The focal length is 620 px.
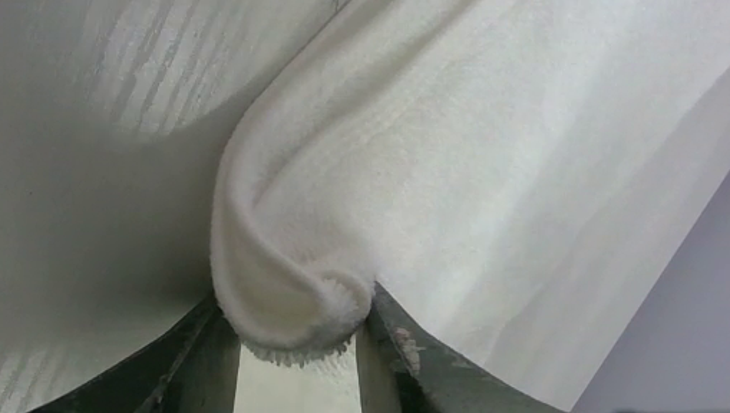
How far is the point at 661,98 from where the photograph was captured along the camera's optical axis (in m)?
0.33

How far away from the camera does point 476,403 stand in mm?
77

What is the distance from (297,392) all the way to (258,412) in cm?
1.7

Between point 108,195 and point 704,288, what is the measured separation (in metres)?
0.76

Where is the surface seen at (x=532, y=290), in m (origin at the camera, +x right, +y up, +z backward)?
(0.086, -0.044, -0.332)

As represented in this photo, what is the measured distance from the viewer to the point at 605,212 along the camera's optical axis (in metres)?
0.39

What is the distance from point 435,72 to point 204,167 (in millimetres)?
73

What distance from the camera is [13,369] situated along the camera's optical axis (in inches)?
4.21

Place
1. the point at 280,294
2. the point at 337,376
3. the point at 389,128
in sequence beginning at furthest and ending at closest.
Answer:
the point at 337,376, the point at 389,128, the point at 280,294

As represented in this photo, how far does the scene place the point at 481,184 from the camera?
217mm

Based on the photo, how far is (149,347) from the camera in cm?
9.6

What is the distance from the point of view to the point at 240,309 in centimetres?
13.0

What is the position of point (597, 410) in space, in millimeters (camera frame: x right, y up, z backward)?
(277, -247, -775)

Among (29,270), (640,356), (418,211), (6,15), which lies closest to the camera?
(6,15)

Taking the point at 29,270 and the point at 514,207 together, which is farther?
the point at 514,207

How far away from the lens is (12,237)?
9.4 centimetres

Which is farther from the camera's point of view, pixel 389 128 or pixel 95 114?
pixel 389 128

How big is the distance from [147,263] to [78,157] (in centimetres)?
3.0

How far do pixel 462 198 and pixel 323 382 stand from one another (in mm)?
78

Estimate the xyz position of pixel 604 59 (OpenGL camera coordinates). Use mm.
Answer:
(91, 56, -249)

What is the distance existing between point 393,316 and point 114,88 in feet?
0.21

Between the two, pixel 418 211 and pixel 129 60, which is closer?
pixel 129 60

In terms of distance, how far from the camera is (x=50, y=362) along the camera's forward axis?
4.44 inches
